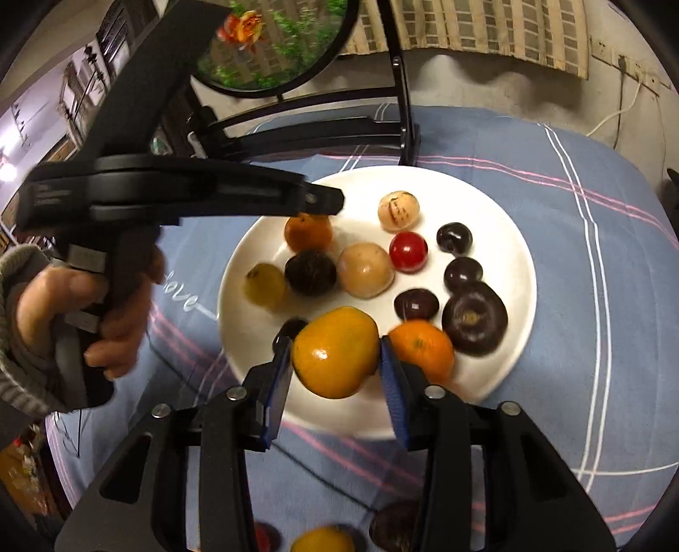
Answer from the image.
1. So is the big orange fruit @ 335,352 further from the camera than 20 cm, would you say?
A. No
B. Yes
A
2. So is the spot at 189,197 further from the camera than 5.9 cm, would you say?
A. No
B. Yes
B
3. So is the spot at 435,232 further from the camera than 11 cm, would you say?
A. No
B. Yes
B
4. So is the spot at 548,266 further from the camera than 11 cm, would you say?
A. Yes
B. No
A
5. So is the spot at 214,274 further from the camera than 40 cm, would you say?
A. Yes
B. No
B
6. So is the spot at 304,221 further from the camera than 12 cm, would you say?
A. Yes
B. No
A
